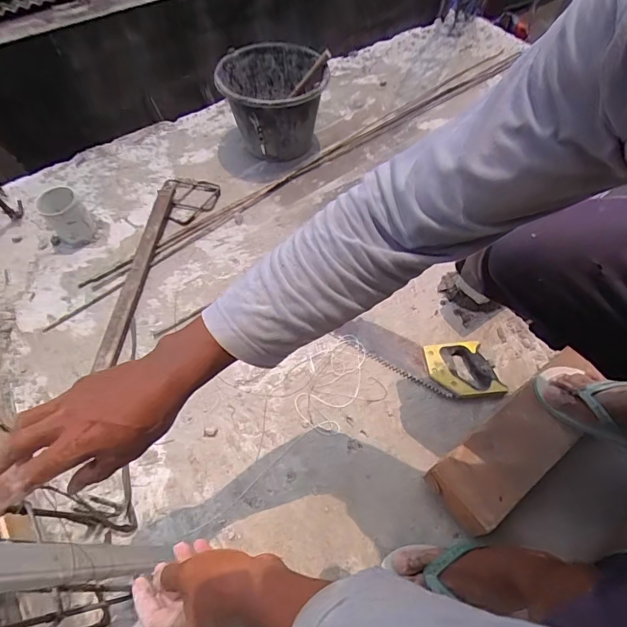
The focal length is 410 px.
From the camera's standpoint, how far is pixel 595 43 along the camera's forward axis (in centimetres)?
20.8

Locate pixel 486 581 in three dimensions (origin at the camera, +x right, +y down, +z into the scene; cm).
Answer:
(24.9, 38.5, 58.7)

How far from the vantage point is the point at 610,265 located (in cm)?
41.1

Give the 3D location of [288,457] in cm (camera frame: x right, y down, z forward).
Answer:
(-4.4, 25.9, 73.5)

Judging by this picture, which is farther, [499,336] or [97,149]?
[97,149]

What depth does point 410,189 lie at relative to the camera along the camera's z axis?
0.309 metres

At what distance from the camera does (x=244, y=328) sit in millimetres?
347

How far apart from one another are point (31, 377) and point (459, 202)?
0.878 metres

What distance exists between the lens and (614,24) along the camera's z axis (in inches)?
7.71

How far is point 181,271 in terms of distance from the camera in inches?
37.21

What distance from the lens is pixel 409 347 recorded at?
832mm

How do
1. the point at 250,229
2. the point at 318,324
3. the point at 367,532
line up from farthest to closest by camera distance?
the point at 250,229 > the point at 367,532 > the point at 318,324

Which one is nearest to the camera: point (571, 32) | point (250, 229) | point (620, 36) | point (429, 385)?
point (620, 36)

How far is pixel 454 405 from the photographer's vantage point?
0.773 metres

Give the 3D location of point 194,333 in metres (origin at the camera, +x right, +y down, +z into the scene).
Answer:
(-0.105, 0.018, 0.362)

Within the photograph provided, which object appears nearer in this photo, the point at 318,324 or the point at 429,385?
the point at 318,324

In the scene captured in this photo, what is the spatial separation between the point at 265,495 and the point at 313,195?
70.5 centimetres

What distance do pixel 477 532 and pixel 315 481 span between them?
0.894 feet

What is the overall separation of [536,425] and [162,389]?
62.7 cm

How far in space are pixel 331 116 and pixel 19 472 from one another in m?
1.231

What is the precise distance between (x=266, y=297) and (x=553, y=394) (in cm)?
60.4

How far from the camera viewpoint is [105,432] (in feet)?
1.067

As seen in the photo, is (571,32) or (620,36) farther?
(571,32)
